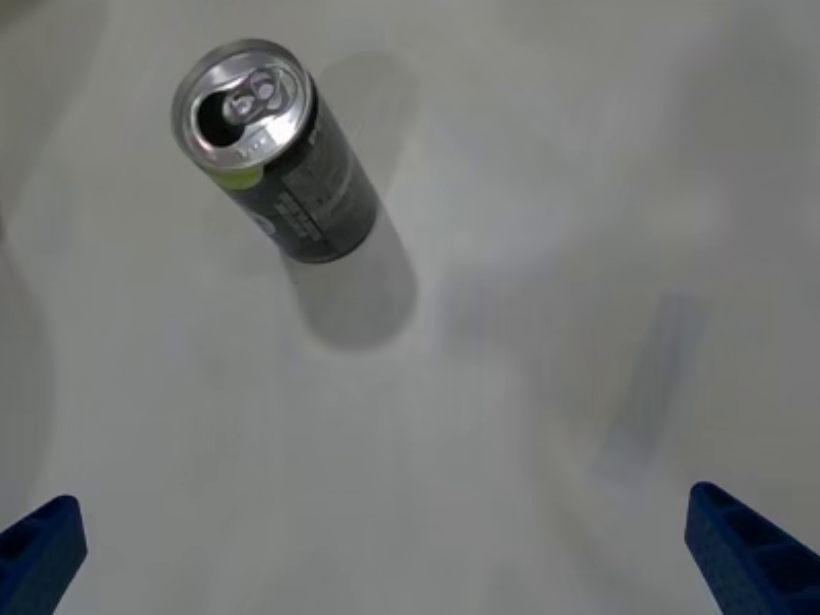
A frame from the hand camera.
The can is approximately 4.8 cm in width.
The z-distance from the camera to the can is 28.1 cm.
